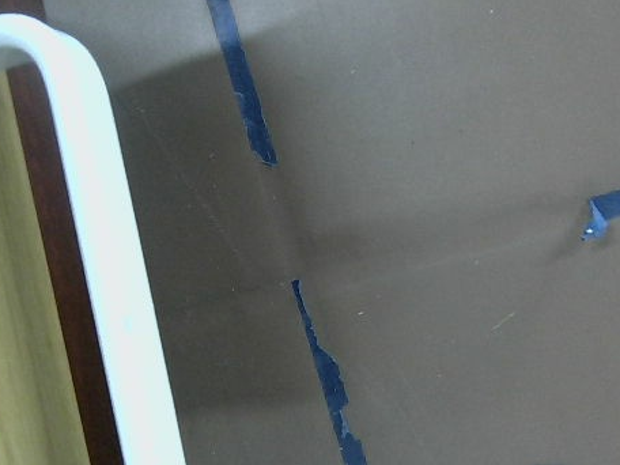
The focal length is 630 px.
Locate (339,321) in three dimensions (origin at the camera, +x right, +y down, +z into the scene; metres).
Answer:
(0.013, 0.039, 0.276)

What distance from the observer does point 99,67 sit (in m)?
0.304

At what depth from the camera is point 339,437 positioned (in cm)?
27.8

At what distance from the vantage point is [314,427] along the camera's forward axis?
28.1 cm

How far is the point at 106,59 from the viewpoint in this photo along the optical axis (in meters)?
0.303

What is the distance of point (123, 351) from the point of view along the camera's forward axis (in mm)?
126

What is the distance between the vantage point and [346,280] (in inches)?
10.79

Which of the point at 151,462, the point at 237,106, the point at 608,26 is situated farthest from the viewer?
the point at 237,106

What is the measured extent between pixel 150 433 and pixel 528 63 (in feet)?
0.661

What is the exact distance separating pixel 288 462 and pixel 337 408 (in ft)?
0.118

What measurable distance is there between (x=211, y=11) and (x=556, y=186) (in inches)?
6.58

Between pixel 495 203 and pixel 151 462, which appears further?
pixel 495 203

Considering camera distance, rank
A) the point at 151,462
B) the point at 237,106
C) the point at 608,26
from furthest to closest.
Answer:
the point at 237,106
the point at 608,26
the point at 151,462

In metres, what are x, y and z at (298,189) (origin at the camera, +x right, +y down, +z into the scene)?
(-0.005, -0.019, 0.278)

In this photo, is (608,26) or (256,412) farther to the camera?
(256,412)

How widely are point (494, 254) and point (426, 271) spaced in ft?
0.092

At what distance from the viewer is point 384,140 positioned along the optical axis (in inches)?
10.51

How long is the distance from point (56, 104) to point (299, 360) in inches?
6.98

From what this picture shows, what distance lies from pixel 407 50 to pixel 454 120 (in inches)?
1.38

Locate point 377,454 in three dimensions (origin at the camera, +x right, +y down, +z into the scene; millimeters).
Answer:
(29, 97, 273)

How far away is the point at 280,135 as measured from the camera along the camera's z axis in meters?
0.280

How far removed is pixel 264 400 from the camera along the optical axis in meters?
0.287

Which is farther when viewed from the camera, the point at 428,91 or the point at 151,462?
the point at 428,91
